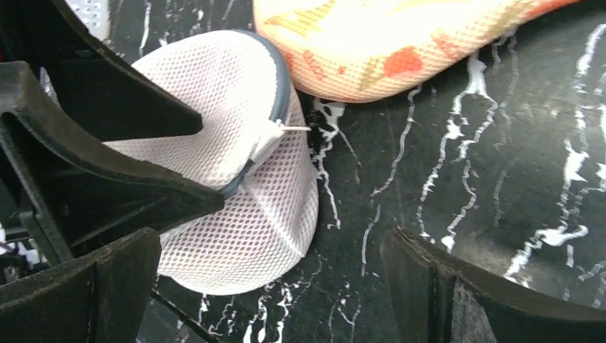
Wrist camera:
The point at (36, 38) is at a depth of 18.0 cm.
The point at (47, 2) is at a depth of 17.2 cm.
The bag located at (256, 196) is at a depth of 24.8 cm.
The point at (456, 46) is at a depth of 20.1 cm.
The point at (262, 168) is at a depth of 24.4 cm.
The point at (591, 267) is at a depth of 20.2 cm.
